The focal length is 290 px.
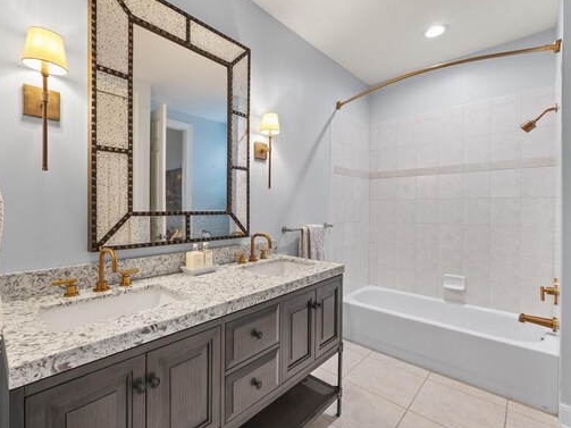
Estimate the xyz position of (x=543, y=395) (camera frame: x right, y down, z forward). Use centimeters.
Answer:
(159, 114, 199)

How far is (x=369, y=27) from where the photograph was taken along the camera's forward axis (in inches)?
94.0

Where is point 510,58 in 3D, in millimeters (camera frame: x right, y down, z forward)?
(1934, -1356, 2709)

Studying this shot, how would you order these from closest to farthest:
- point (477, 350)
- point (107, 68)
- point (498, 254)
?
point (107, 68) → point (477, 350) → point (498, 254)

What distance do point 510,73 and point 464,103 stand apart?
376mm

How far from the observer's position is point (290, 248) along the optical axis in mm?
2395

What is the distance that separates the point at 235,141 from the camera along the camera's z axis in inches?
74.7

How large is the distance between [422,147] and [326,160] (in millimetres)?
1129

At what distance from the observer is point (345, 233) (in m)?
3.07

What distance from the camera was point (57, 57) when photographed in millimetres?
1026

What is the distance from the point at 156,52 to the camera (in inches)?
57.2

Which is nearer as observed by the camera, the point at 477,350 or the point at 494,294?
the point at 477,350

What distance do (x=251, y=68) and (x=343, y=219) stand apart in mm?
1690

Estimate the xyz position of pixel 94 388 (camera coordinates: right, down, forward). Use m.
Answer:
(-0.52, 0.48, 0.75)

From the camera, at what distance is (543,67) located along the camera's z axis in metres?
2.58

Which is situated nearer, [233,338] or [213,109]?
[233,338]

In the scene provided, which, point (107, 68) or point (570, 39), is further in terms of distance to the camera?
point (570, 39)

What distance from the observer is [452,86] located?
9.81 feet

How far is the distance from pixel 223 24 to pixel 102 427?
82.4 inches

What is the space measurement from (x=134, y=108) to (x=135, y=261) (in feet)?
2.48

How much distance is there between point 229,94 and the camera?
1.85m

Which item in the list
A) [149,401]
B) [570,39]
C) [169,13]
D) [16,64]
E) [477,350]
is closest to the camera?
[149,401]

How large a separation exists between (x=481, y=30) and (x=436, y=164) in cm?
115
